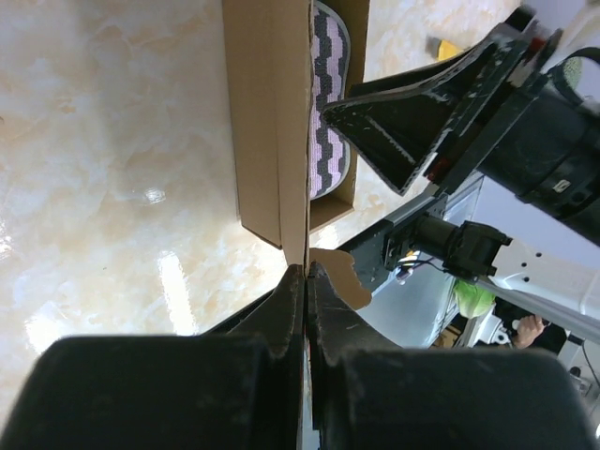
I want to know how far the surface at (111, 309) is from the surface at (316, 41). (in cm)
Approximately 23.7 cm

I want to know how far the surface at (328, 108) is from the surface at (486, 249). (in cm)
Approximately 38.6 cm

I want to know how far the surface at (342, 328) is from the surface at (114, 301). (in cm)
Approximately 22.8 cm

Can you see whether the surface at (486, 249) or the surface at (237, 125) is farther from the camera?
The surface at (486, 249)

